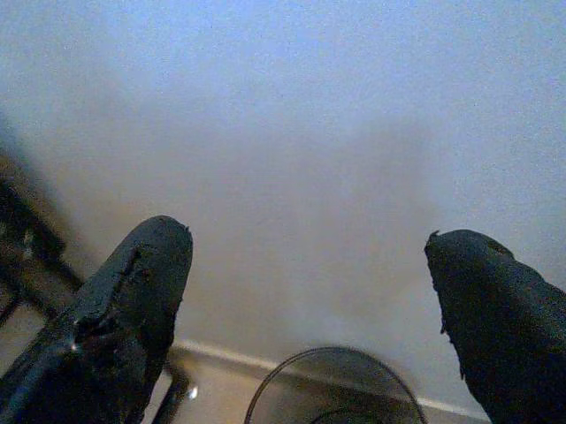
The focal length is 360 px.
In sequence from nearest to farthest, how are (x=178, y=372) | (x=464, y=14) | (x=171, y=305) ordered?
(x=171, y=305) → (x=464, y=14) → (x=178, y=372)

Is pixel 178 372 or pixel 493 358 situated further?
pixel 178 372

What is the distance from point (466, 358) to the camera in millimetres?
84

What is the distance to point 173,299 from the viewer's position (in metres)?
0.080

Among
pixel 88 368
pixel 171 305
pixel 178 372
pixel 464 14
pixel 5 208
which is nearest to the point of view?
pixel 88 368

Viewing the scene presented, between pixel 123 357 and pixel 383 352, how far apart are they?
0.505 meters

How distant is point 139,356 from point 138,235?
0.085 ft

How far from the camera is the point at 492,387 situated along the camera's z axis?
0.074 metres

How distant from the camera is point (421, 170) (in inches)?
10.29

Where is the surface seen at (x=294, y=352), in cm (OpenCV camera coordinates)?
(2.0, 24.6, 61.1)

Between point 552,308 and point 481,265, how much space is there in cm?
1.7

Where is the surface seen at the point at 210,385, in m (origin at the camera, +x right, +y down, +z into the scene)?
(-0.160, 0.392, 0.792)

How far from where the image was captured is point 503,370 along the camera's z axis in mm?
71

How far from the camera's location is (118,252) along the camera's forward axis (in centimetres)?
7.4

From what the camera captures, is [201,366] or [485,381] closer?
[485,381]

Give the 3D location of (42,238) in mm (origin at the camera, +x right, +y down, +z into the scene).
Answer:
(-329, 41, 487)

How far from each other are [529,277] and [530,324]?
1.2cm

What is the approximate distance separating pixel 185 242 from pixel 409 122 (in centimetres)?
19.2

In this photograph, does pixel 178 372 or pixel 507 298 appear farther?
pixel 178 372

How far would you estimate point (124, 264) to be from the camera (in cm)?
7.1

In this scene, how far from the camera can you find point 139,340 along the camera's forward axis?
0.067 m

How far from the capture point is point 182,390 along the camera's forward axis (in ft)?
2.623
